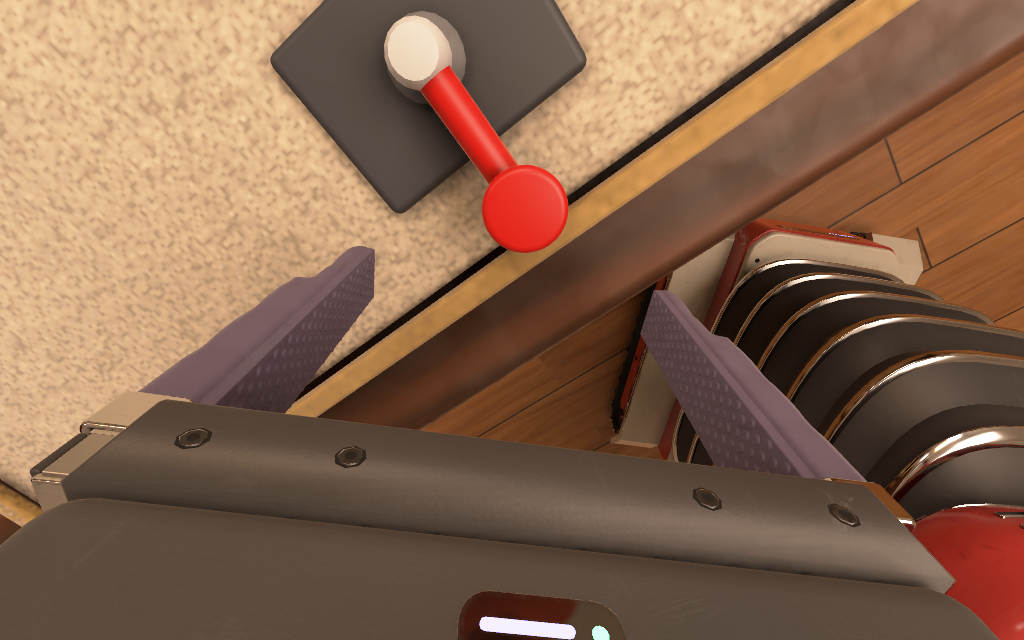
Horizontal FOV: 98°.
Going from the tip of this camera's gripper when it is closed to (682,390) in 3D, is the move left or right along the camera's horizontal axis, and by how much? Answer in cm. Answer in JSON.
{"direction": "right", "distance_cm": 6.2}

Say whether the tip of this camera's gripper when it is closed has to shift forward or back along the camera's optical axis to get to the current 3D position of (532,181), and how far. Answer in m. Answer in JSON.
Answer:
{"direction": "back", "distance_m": 0.022}

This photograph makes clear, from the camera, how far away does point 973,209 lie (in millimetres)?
1002

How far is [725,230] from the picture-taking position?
25.2 centimetres

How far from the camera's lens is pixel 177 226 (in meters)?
0.240

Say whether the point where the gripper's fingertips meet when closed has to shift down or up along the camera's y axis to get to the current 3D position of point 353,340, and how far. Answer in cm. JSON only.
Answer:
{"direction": "down", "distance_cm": 2.5}

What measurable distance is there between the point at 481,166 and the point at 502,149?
0.012 metres

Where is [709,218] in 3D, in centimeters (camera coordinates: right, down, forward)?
(11.0, -5.7, 24.8)

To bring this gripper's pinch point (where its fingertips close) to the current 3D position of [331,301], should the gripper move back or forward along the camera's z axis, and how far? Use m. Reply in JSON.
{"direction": "back", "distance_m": 0.055}

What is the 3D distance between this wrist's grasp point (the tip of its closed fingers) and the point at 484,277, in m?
0.035

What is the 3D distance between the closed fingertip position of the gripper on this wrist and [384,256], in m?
0.084

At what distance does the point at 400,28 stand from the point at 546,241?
0.100 m

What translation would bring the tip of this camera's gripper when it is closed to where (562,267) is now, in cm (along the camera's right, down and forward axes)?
(2.9, -1.8, 5.2)

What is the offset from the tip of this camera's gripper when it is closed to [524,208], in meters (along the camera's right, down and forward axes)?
(0.005, -0.035, -0.017)

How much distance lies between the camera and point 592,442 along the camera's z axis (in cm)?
128.6

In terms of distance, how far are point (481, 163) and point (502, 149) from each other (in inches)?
0.43

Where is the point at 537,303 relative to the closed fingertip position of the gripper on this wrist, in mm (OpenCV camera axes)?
(15, 3, 62)

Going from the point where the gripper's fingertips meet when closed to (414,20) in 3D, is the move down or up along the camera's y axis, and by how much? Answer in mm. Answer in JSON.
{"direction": "up", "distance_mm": 102}

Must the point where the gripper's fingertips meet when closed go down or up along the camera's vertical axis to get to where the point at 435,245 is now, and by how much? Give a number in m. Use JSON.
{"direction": "up", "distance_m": 0.028}

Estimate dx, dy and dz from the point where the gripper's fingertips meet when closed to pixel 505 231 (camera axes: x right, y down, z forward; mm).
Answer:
(-3, -26, -13)
